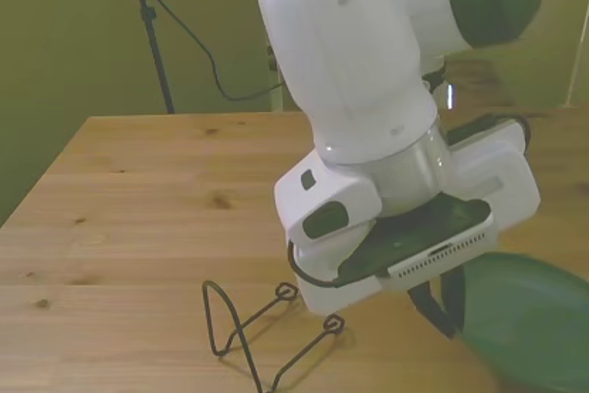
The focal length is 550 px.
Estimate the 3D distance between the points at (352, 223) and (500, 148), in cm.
11.8
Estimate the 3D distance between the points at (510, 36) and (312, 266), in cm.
21.3
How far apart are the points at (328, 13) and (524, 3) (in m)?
0.145
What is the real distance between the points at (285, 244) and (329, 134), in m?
0.098
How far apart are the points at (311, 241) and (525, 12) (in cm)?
21.3
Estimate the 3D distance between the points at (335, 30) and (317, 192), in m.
0.114
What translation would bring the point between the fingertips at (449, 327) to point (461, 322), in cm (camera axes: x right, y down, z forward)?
0.8, -0.8, -1.5
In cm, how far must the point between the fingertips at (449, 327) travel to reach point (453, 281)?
6.2
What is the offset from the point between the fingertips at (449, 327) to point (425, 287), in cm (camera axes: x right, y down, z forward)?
-2.8, -4.5, -4.2
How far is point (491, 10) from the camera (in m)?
0.359
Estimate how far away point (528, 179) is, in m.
0.409
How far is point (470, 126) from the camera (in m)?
0.395
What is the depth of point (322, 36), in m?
0.304
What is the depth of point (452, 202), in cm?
40.6
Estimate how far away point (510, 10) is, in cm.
36.0
